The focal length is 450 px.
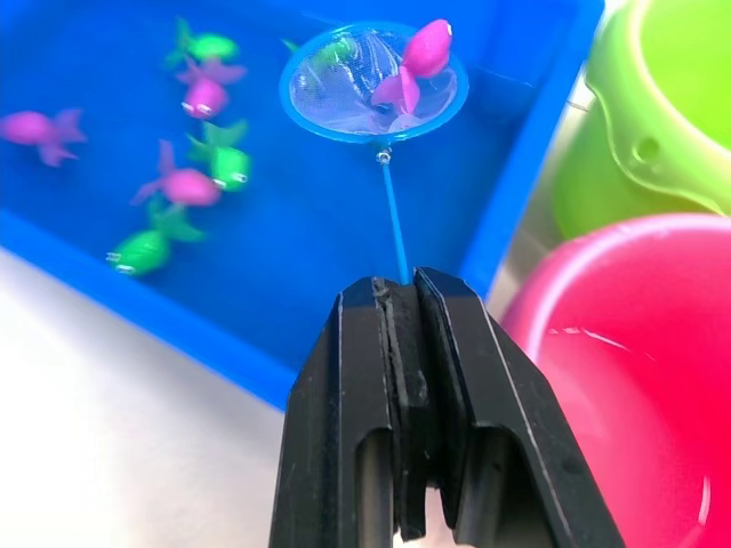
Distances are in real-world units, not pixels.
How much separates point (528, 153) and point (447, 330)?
11.4 cm

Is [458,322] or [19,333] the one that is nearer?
[458,322]

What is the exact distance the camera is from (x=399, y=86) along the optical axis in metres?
0.183

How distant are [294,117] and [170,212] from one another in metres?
0.072

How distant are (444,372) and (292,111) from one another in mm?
154

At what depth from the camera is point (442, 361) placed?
0.064 meters

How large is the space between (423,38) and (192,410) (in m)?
0.182

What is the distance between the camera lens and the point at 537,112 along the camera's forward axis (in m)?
0.168

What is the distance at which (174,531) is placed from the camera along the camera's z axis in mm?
169

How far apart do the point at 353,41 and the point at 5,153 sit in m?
0.179

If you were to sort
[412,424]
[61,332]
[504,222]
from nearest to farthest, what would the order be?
[412,424] → [504,222] → [61,332]

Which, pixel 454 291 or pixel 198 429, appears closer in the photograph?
pixel 454 291

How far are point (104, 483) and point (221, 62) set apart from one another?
21.1 centimetres

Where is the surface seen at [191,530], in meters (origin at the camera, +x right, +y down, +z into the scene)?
(-0.067, 0.099, 0.169)

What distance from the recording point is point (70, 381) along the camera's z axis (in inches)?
7.56

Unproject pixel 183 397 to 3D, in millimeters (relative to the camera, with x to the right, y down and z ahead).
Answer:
(-77, 54, 188)

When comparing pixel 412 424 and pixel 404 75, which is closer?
pixel 412 424

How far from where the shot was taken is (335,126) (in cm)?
18.2

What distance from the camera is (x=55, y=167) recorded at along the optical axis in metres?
0.215

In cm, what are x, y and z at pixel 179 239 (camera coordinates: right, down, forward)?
(-8.4, -1.4, 20.2)

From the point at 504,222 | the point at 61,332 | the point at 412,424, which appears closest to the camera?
the point at 412,424

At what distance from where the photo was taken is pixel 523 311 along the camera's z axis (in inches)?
4.37

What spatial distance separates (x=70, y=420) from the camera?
7.31 inches
